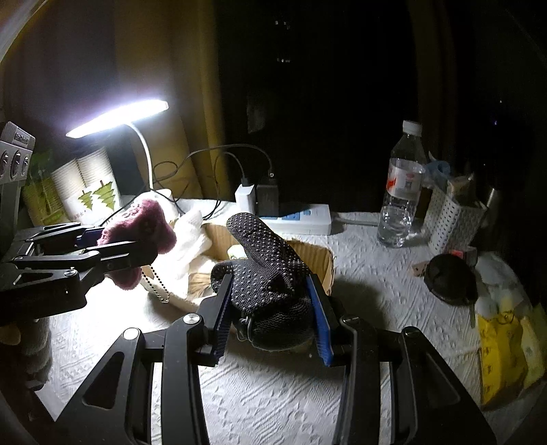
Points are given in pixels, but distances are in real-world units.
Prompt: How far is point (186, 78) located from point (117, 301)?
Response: 513 mm

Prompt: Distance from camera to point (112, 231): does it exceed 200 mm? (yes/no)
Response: No

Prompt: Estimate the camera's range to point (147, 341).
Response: 64 mm

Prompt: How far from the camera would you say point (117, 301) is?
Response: 263 mm

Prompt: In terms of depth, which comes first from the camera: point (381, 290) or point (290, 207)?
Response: Point (381, 290)

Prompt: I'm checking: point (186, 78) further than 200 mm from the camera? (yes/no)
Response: Yes

